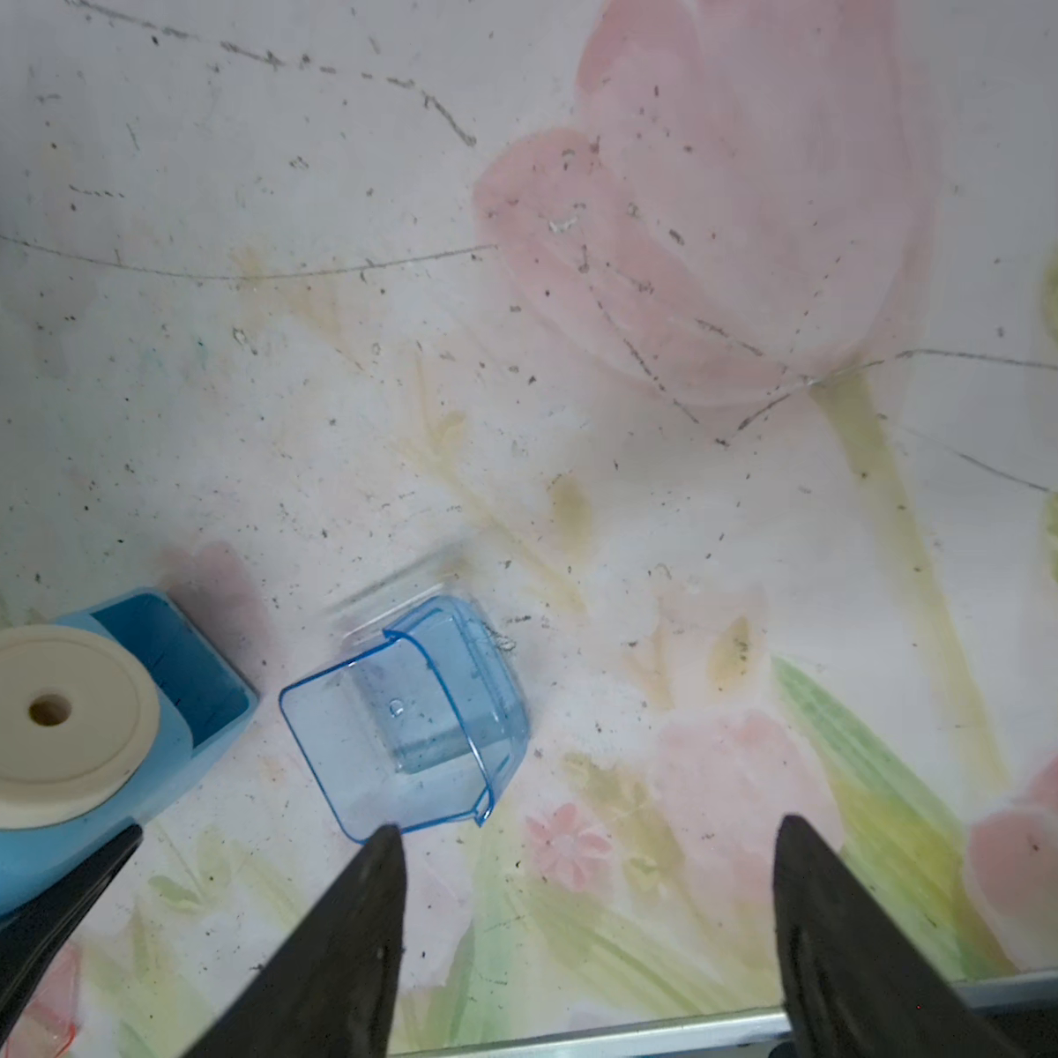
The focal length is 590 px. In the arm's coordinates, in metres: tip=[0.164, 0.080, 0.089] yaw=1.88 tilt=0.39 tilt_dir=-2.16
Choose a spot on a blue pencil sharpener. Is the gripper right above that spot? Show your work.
Blue pencil sharpener: pixel (71, 721)
Where the gripper would land: (655, 661)
Gap right in the picture ≈ -0.141 m
Gap up in the picture ≈ -0.007 m
Picture right, in the arm's axes = (cos(yaw), sin(yaw)) = (cos(1.88), sin(1.88)) = (-0.304, 0.953)
Picture up, in the arm's axes = (-sin(yaw), cos(yaw)) = (-0.953, -0.304)
Move = gap right · picture right + gap up · picture up = -0.141 · (-0.304, 0.953) + (-0.007) · (-0.953, -0.304) = (0.050, -0.132) m
Target = tip + move = (0.164, 0.080) + (0.050, -0.132) = (0.214, -0.052) m
Distance to move = √(0.050² + (-0.132)²) = 0.141 m
Lined up (within 0.02 m)? 0.141 ≥ 0.02, so no
